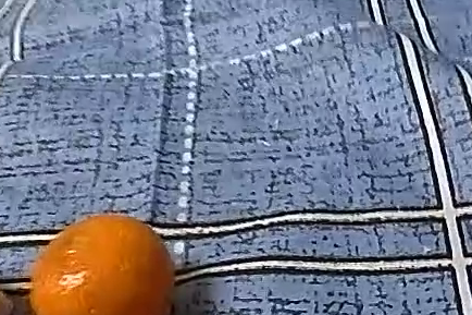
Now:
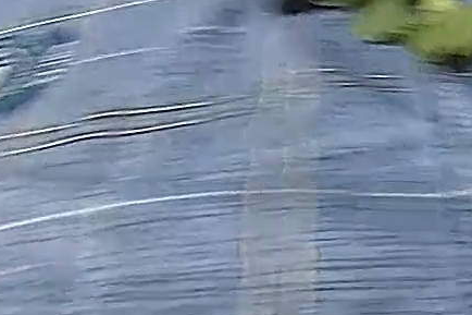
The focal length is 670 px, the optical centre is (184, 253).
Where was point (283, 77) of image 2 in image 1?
out of view
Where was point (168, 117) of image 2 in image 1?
out of view
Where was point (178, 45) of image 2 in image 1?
out of view
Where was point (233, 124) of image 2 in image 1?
out of view
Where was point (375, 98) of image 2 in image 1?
out of view
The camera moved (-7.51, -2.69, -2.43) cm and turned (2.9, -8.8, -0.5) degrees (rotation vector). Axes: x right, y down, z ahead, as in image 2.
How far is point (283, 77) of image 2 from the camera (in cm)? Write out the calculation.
In image 1: out of view, so can't triangulate
Depth ~ 33.0 cm
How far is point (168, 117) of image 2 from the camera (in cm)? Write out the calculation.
In image 1: out of view, so can't triangulate
Depth ~ 33.9 cm
